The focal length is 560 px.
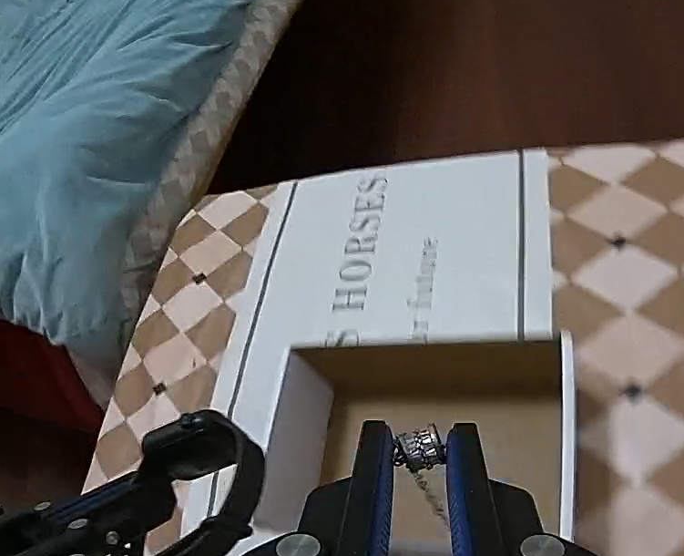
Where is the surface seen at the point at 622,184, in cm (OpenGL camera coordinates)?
(22.5, 7.8, -41.0)

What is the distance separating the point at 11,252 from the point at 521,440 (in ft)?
1.703

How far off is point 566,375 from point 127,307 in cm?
50.4

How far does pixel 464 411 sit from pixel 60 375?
0.534 meters

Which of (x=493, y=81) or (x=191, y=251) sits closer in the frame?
(x=191, y=251)

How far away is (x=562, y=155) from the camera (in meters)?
0.452

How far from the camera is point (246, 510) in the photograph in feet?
0.591

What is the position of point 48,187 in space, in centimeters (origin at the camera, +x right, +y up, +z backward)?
(-32.0, 9.8, -54.4)

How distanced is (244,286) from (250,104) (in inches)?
47.52

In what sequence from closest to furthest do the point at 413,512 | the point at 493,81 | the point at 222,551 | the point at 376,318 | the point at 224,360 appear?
the point at 222,551 < the point at 413,512 < the point at 376,318 < the point at 224,360 < the point at 493,81

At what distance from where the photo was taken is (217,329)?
499mm

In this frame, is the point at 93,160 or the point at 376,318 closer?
the point at 376,318

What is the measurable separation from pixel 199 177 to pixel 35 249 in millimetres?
277

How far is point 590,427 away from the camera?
31.9 cm

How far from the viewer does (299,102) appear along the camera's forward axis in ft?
4.911

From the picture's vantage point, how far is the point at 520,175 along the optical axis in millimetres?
457

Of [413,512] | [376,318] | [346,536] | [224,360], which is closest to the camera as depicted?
[346,536]

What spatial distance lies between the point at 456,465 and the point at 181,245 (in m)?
0.533

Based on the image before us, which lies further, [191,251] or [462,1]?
[462,1]

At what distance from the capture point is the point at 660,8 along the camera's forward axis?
3.897ft

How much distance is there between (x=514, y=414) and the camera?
0.344 metres

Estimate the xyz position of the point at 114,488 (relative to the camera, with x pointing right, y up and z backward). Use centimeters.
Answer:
(-9.1, -8.0, -19.6)

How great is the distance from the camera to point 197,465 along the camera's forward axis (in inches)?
7.87
